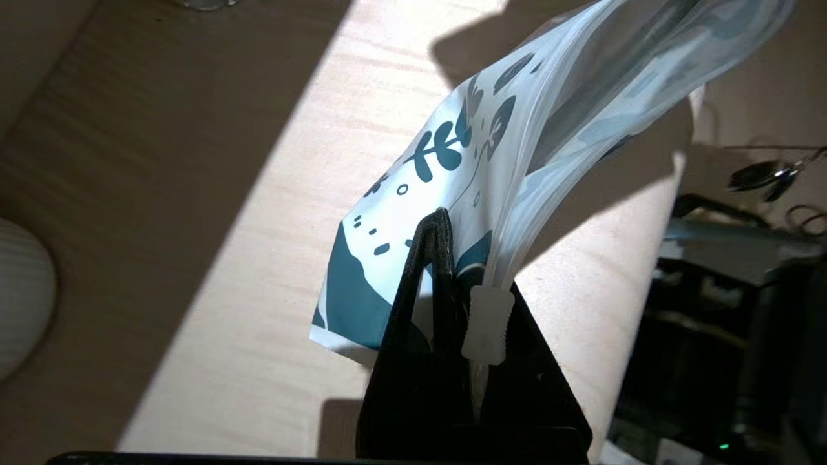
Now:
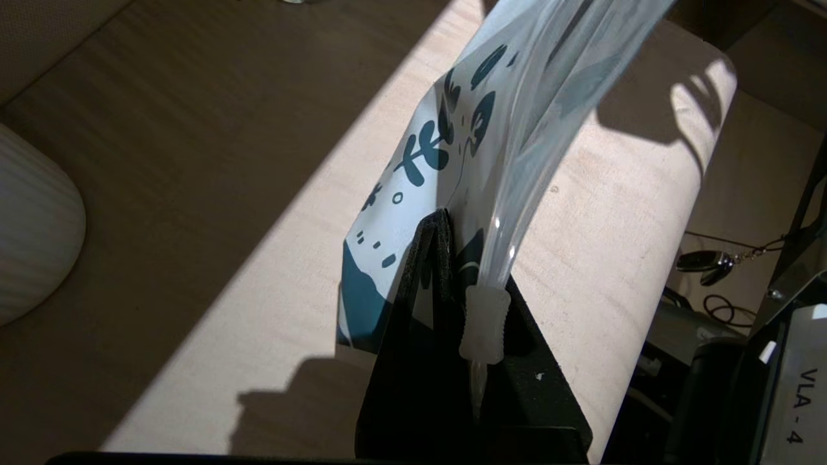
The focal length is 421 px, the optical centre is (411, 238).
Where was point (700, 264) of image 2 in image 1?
[757, 179]
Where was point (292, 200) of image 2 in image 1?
[238, 213]
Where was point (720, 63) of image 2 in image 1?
out of view
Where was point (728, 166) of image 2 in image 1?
[804, 51]
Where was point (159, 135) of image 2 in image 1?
[109, 176]
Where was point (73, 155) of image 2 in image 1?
[38, 213]
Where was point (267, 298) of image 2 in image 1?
[227, 315]
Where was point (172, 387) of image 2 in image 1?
[154, 414]
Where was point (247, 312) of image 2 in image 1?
[211, 332]
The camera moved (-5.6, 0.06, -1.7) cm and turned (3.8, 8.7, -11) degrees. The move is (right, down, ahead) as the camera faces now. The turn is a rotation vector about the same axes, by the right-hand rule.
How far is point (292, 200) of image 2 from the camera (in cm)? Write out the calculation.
Match in image 1: (238, 213)
Lens distortion: small
Without the rotation = (238, 213) rotated by (-3.8, -8.7, 11) degrees = (165, 199)
Shift in x = 165 - 292 = -127 px
Pixels from centre = 165 - 411 = -246 px
Depth = (focal length * move right - pixels from centre * move ahead) / shift = (421 * (-5.6) - (-246) * (-1.7)) / (-127) = (-2357.6 - 418.2) / (-127) = -2775.8 / (-127) = 21.9 cm
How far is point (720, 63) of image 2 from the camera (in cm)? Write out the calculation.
Match in image 1: out of view, so can't triangulate
Estimated depth: about 29.1 cm
